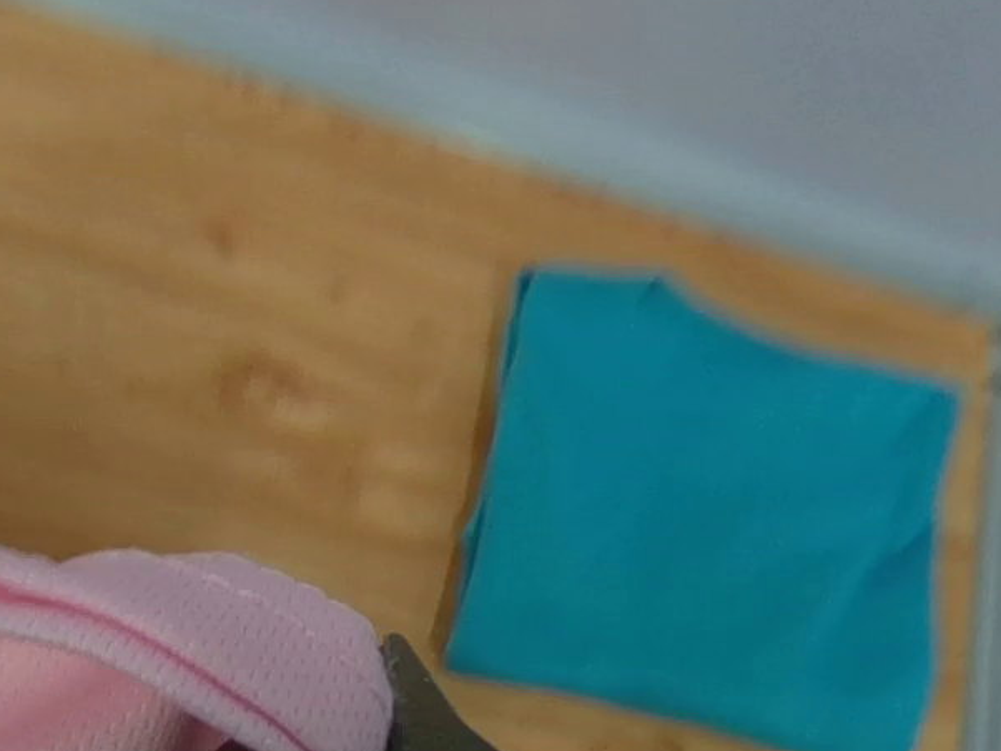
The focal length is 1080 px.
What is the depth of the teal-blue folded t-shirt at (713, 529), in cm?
49.8
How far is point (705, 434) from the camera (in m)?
0.477
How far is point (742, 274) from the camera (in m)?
0.544
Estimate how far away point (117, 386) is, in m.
0.466
